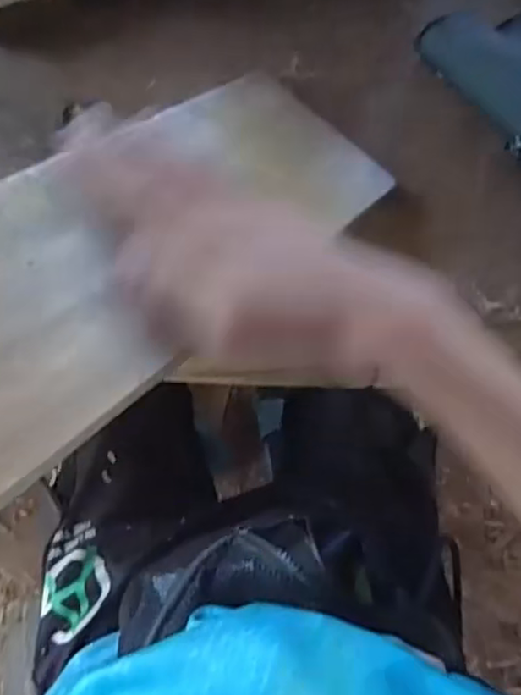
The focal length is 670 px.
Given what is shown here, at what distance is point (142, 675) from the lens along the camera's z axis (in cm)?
34.8

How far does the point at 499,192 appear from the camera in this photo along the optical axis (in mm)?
393

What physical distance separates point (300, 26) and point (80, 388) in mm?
294

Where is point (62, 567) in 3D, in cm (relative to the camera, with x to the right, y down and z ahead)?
(-14.6, 16.1, 48.2)

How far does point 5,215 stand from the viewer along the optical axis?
25.3 cm

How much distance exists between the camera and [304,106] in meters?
0.394

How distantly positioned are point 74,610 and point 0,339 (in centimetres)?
31.4

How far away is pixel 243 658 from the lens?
32.6 cm

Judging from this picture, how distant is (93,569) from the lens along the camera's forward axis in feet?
1.551

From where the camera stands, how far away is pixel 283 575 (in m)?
0.368

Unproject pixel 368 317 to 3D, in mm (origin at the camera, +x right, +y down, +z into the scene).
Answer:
(40, -11, 252)

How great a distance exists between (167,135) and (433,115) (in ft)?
0.594

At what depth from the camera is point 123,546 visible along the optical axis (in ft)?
1.574

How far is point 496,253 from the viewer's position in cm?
38.9

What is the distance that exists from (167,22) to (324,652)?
1.188ft

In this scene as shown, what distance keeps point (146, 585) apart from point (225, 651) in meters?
0.127

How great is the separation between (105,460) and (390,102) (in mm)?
335

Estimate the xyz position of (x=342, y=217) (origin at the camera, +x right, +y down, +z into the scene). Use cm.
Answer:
(3.7, -5.9, 30.4)
